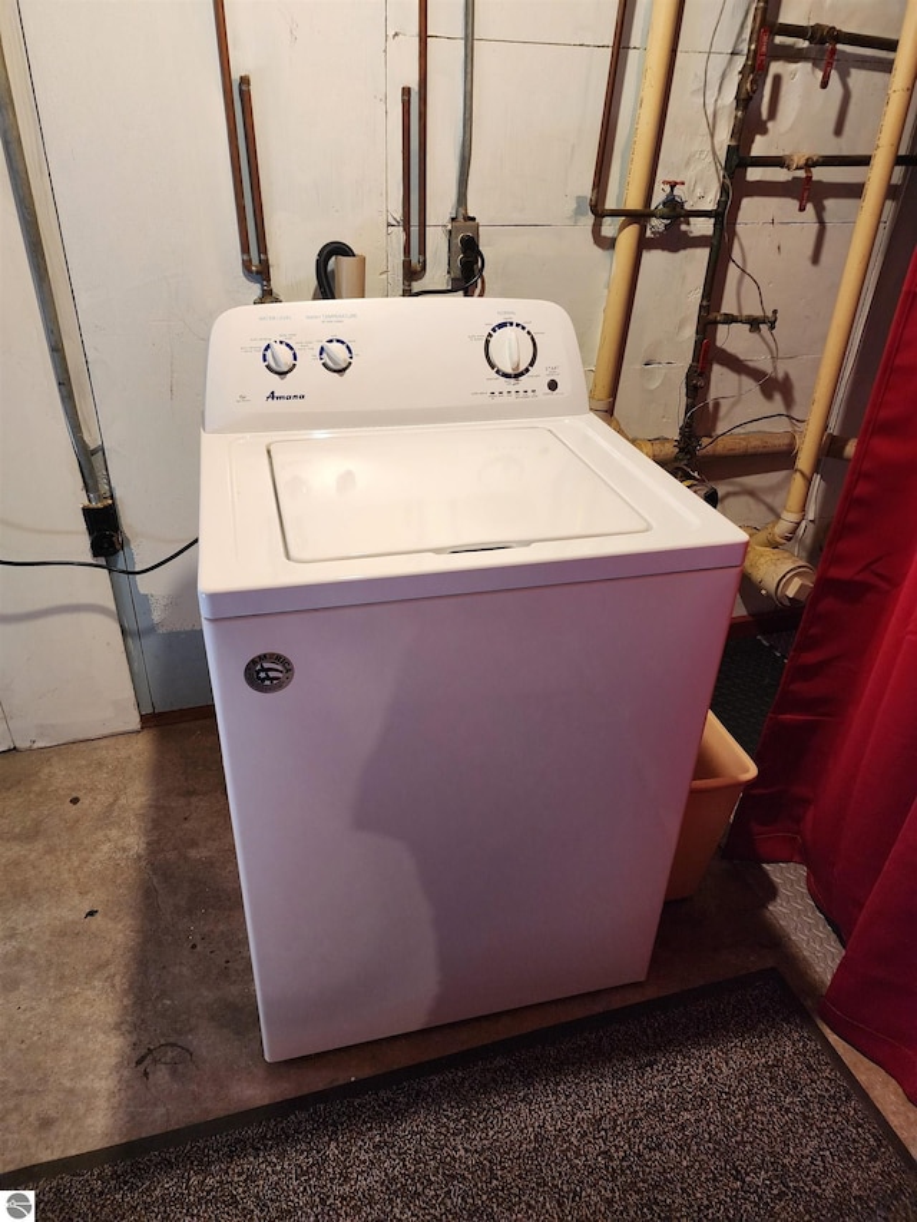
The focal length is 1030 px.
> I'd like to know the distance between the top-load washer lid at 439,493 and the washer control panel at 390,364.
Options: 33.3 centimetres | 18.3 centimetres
33.3 centimetres
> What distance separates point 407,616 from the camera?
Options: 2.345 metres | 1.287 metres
1.287 metres
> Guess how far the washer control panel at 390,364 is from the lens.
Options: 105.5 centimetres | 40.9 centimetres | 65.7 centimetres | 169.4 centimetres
169.4 centimetres
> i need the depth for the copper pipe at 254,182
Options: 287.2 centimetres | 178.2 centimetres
178.2 centimetres
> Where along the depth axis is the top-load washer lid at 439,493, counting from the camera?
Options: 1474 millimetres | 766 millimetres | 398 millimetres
1474 millimetres
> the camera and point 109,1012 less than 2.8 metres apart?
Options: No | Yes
Yes
